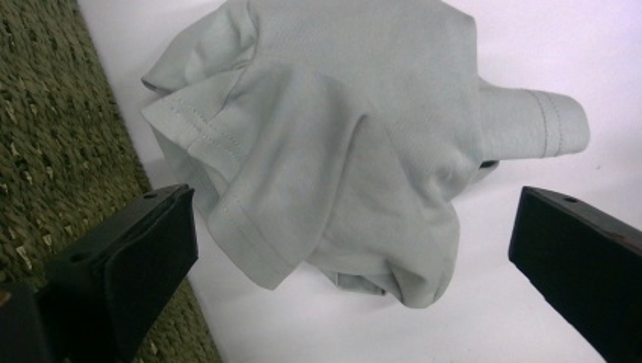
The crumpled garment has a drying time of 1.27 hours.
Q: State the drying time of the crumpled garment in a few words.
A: 1.27 hours
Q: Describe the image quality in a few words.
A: Slightly soft and grainy
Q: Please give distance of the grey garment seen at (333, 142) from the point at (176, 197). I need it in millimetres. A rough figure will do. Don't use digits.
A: Sixty-five millimetres
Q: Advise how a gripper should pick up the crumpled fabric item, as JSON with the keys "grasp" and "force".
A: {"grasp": "pinch a raised fold of the fabric and lift slowly", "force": "gentle but firm enough to stop the cloth slipping"}
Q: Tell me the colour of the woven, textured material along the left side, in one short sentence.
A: The woven material is dark olive green.
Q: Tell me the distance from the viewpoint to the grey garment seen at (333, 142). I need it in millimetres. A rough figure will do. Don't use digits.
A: One hundred thirty millimetres
